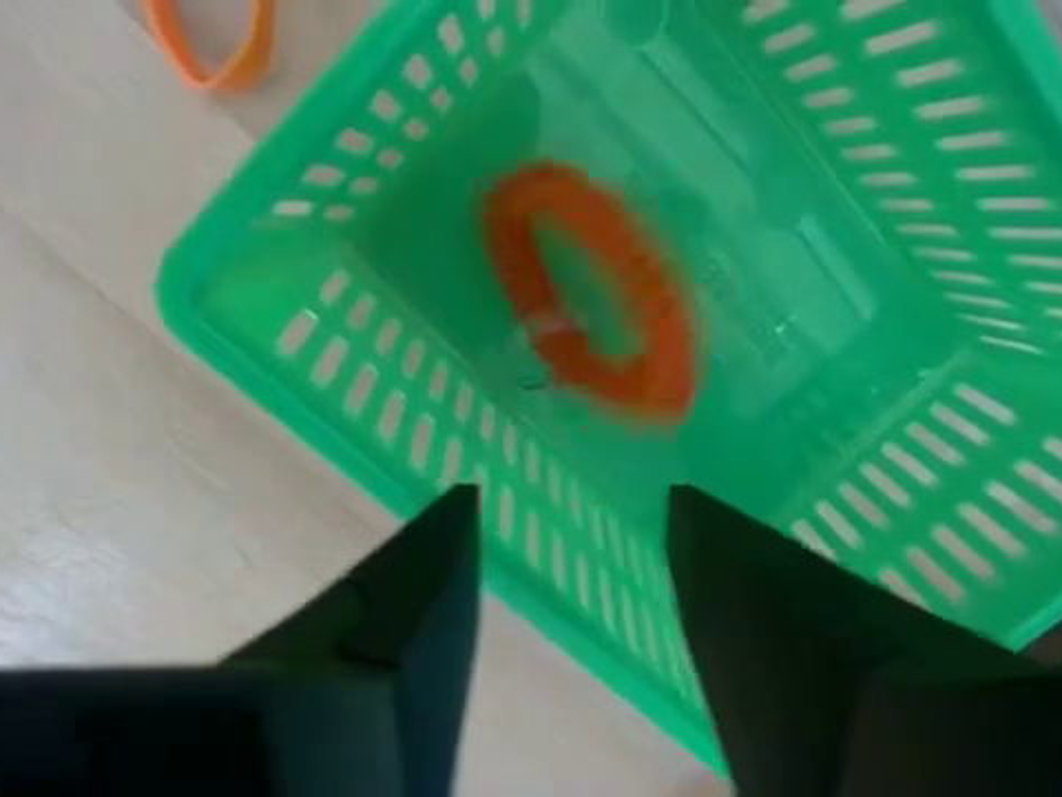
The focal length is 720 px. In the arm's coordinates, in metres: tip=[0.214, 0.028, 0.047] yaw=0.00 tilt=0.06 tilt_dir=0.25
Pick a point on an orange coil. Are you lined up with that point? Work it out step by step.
Orange coil: at (642, 384)
Spot straight below the gripper: (546, 388)
Gap right in the picture ≈ 0.022 m
Gap up in the picture ≈ 0.000 m
Picture right, in the arm's axes = (cos(yaw), sin(yaw)) = (cos(0.00), sin(0.00)) = (1.000, 0.000)
Picture up, in the arm's axes = (-sin(yaw), cos(yaw)) = (0.000, 1.000)
Move = gap right × picture right + gap up × picture up = 0.022 × (1.000, 0.000) + 0.000 × (0.000, 1.000) = (0.022, 0.000) m
Target = tip + move = (0.214, 0.028) + (0.022, 0.000) = (0.236, 0.028) m
Length of the move = √(0.022² + 0.000²) = 0.022 m
Lined up (within 0.02 m)? 0.022 ≥ 0.02, so no
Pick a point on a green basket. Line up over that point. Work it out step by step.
Green basket: at (956, 417)
Spot straight below the gripper: (546, 388)
Gap right in the picture ≈ 0.094 m
Gap up in the picture ≈ -0.006 m
Picture right, in the arm's axes = (cos(yaw), sin(yaw)) = (cos(0.00), sin(0.00)) = (1.000, 0.000)
Picture up, in the arm's axes = (-sin(yaw), cos(yaw)) = (0.000, 1.000)
Move = gap right × picture right + gap up × picture up = 0.094 × (1.000, 0.000) + (-0.006) × (0.000, 1.000) = (0.094, -0.006) m
Target = tip + move = (0.214, 0.028) + (0.094, -0.006) = (0.308, 0.022) m
Length of the move = √(0.094² + (-0.006)²) = 0.094 m
Lined up before moving (within 0.02 m)? 0.094 ≥ 0.02, so no
